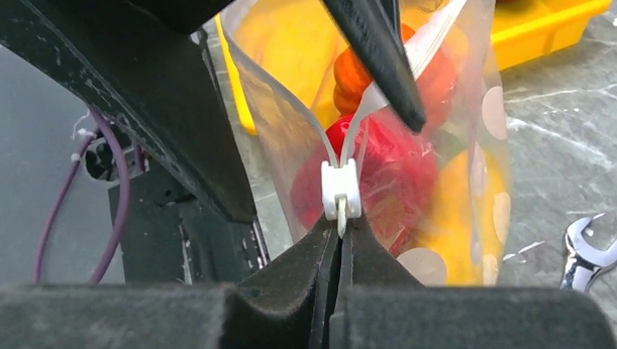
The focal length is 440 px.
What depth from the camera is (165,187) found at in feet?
1.465

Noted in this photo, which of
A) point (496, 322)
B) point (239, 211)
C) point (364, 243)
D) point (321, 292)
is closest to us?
point (496, 322)

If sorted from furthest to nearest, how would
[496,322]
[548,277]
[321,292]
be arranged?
[548,277] → [321,292] → [496,322]

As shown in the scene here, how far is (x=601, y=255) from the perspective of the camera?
318 millimetres

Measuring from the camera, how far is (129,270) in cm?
41.3

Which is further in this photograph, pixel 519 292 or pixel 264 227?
pixel 264 227

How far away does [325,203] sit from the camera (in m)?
0.130

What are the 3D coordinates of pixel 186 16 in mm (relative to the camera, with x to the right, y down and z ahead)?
(-41, -54, 154)

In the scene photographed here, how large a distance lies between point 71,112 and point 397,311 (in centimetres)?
58.4

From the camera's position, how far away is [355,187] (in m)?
0.129

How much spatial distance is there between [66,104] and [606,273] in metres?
0.586

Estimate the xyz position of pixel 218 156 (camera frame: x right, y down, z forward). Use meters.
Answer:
(-0.026, -0.005, 0.136)

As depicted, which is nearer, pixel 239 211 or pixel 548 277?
pixel 239 211

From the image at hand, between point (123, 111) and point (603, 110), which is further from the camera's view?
point (603, 110)

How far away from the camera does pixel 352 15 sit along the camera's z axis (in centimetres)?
9.8

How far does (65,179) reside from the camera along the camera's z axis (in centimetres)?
48.7

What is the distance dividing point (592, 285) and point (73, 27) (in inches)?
14.31

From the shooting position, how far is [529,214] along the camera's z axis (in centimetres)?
35.5

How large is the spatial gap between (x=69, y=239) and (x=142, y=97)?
15.10 inches

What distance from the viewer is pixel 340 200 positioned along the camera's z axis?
129 mm

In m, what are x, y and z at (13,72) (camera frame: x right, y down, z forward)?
(-0.375, -0.132, 0.602)

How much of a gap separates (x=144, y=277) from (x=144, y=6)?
1.023 feet

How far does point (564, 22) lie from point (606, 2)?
44mm
